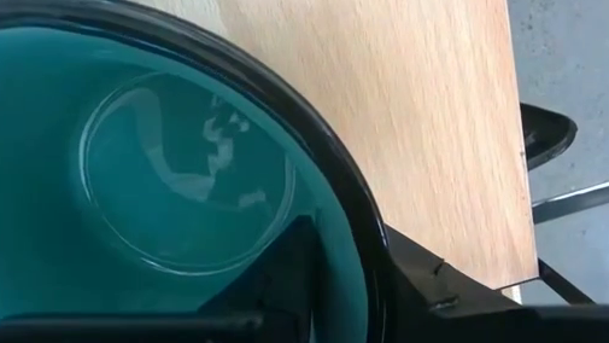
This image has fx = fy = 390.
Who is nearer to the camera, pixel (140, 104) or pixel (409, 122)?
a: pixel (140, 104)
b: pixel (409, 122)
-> a
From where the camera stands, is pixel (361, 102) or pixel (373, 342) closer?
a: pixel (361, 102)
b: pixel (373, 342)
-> b
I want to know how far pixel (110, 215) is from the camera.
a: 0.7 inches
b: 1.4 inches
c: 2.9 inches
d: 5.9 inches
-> d
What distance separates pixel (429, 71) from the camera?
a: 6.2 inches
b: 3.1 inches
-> a
